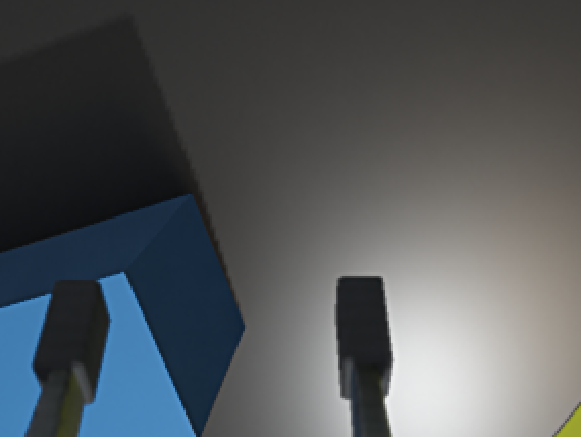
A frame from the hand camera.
- distance camera the spot at pixel (172,25)
- approximately 28.3 centimeters
- How far is the spot at pixel (510,133) from where the picture was taken?
- approximately 27.9 centimeters
- From the viewpoint of this shot, is the spot at pixel (520,176) under 70 centimeters away? Answer yes or no.
- yes
- How far off is the spot at pixel (107,170) from whoever took this picture?
- approximately 30.7 centimeters
- How far away from the viewer does the spot at pixel (200,237) sit?
- approximately 30.1 centimeters
- please estimate depth for the spot at pixel (537,119)
- approximately 27.6 centimeters
